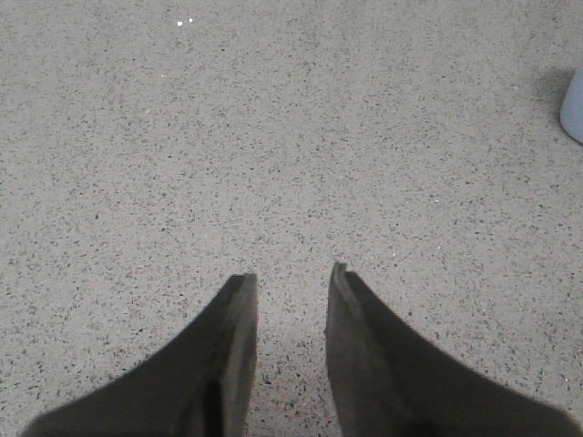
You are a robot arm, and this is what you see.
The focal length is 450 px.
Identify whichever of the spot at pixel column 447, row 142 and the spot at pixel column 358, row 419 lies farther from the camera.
spot at pixel column 447, row 142
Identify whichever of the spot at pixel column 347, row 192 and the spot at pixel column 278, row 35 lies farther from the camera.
spot at pixel column 278, row 35
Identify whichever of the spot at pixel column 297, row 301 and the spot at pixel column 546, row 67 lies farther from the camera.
spot at pixel column 546, row 67
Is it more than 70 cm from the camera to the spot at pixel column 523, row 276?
no
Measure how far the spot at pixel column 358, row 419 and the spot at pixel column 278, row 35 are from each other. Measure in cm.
40.3
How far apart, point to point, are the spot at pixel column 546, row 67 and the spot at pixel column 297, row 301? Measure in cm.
32.5
